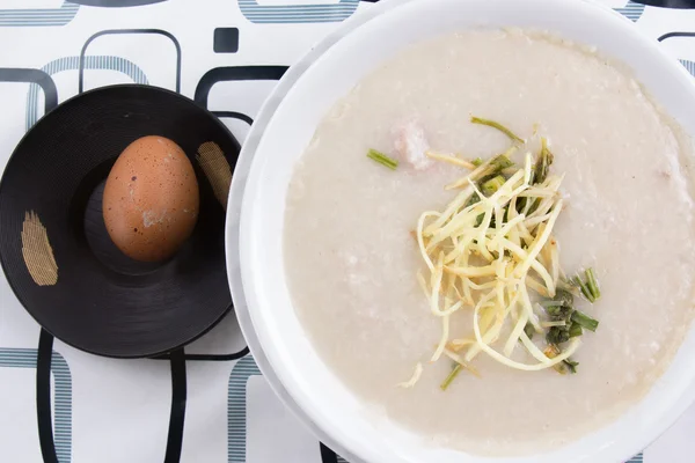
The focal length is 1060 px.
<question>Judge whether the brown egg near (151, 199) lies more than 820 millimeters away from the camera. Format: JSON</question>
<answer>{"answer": false}</answer>
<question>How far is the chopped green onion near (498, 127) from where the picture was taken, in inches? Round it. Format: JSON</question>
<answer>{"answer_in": 17}</answer>
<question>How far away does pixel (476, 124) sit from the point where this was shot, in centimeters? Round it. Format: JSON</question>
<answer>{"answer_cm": 43}</answer>
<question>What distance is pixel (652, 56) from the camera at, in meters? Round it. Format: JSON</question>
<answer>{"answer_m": 0.43}</answer>
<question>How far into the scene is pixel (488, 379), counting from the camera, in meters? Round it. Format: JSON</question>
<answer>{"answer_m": 0.43}</answer>
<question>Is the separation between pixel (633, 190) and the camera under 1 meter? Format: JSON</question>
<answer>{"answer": true}</answer>
